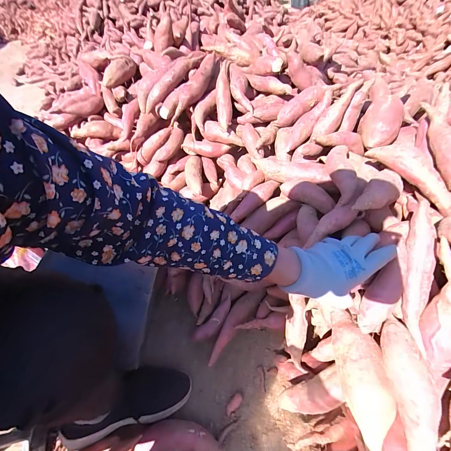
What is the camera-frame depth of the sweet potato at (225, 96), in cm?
63.2
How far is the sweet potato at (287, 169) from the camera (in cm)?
50.5
